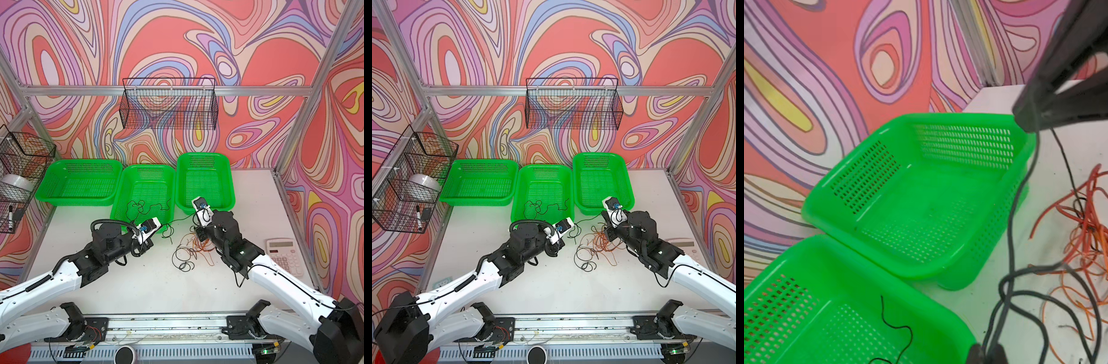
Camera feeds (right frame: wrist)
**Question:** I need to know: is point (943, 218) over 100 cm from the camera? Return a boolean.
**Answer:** False

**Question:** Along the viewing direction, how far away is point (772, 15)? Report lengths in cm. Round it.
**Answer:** 54 cm.

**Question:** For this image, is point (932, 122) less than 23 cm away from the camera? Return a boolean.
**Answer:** False

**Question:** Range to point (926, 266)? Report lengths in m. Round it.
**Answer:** 0.32 m.

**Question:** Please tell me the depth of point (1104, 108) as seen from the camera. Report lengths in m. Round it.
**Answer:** 0.15 m.

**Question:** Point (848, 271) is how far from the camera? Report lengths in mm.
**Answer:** 405 mm.

